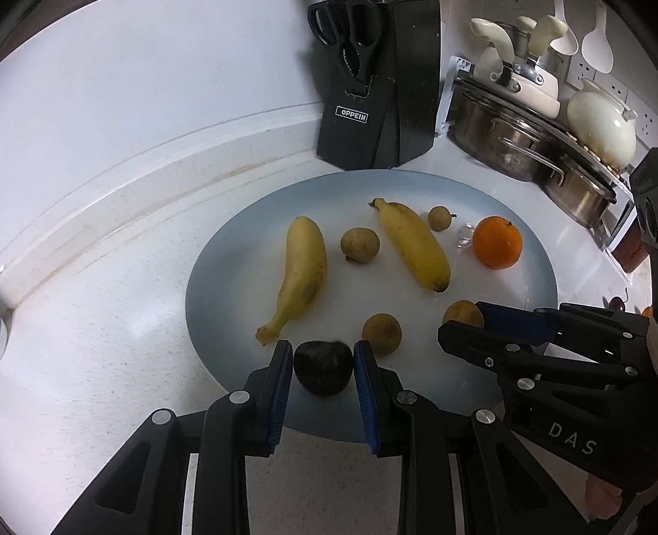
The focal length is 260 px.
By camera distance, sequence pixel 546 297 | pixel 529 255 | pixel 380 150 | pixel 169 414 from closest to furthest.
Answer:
1. pixel 169 414
2. pixel 546 297
3. pixel 529 255
4. pixel 380 150

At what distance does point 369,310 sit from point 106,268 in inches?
9.29

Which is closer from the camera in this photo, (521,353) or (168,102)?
(521,353)

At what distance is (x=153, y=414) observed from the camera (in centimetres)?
6.0

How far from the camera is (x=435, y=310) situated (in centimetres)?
17.0

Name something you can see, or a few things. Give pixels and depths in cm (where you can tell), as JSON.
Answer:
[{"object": "black knife block", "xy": [378, 88], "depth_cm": 21.7}, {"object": "cream teapot", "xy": [601, 123]}, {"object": "large pale blue plate", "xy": [223, 264], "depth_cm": 16.8}, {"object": "dark round fruit", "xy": [323, 368], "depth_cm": 11.0}]

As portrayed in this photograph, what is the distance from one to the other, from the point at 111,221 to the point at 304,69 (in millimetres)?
278

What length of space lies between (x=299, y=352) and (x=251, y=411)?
0.047 metres

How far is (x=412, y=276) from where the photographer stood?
0.188 metres

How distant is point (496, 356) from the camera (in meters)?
0.095

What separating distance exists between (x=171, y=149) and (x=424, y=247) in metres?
0.256

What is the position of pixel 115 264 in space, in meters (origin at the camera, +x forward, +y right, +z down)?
(0.185, -0.197, -0.005)

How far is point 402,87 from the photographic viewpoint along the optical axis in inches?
8.51

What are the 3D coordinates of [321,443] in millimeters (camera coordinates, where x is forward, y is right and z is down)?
(115, -4, 91)

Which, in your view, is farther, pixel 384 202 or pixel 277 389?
pixel 384 202

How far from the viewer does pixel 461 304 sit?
14.7cm

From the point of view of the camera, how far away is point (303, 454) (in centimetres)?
11.0

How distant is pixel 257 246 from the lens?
0.190 metres
